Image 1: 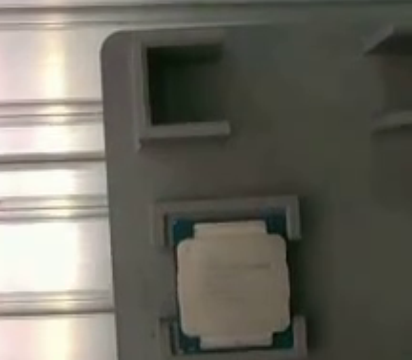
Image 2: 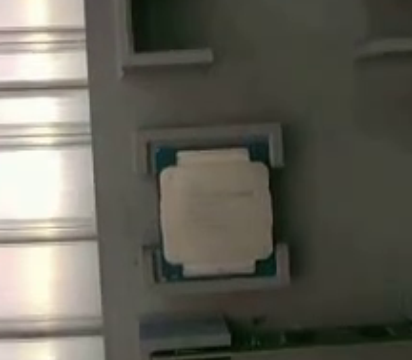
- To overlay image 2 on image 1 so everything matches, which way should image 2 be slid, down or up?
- down
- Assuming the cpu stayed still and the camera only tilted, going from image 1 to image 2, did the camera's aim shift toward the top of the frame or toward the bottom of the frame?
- toward the bottom of the frame
